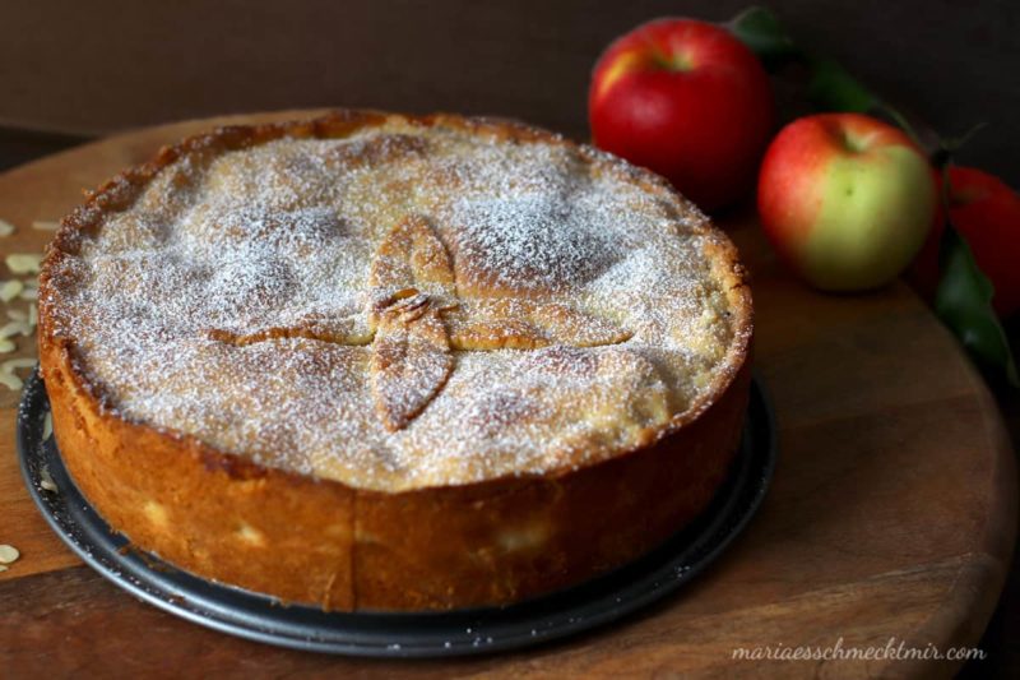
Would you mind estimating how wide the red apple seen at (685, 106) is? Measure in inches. 3.3 in
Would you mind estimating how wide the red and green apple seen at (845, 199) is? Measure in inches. 3.0 in
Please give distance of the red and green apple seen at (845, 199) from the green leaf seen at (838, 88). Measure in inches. 4.3 in
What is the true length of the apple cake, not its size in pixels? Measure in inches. 9.7 in
